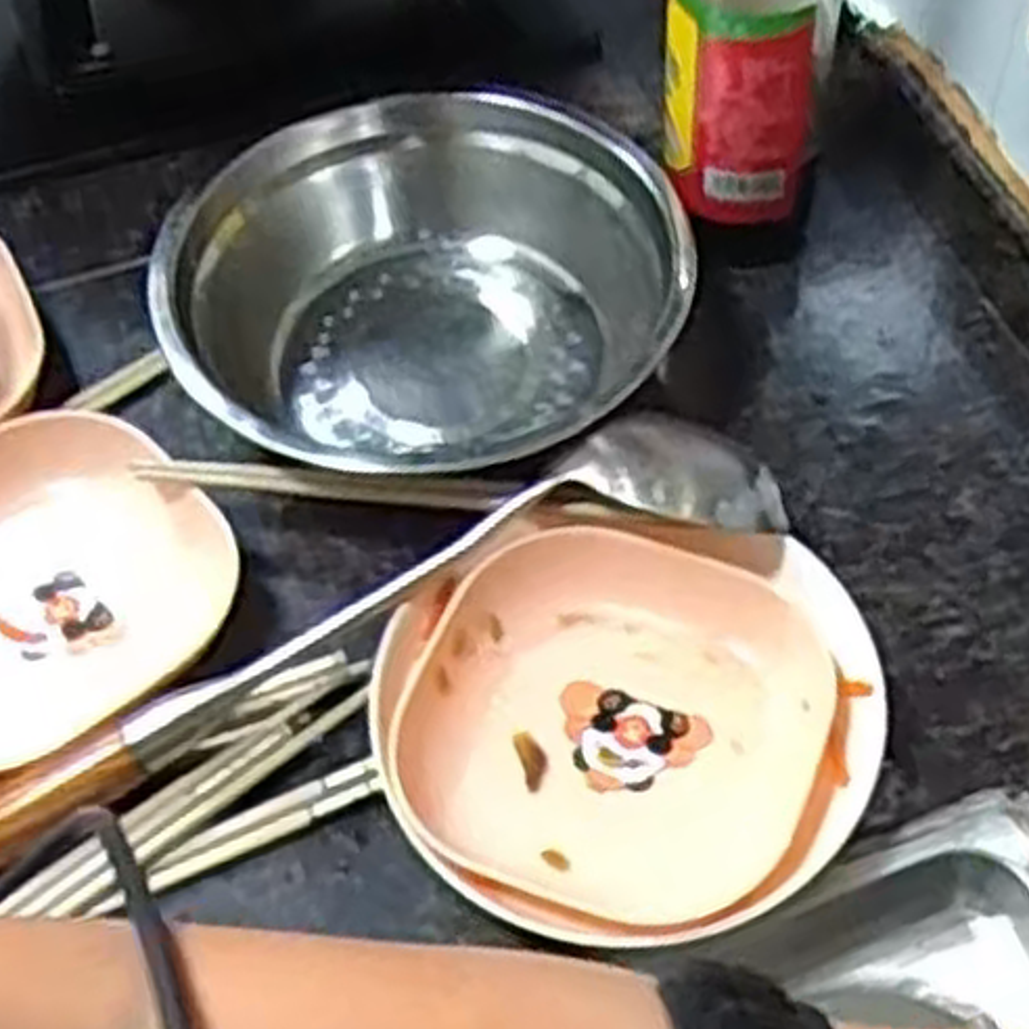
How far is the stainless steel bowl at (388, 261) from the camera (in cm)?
60.7
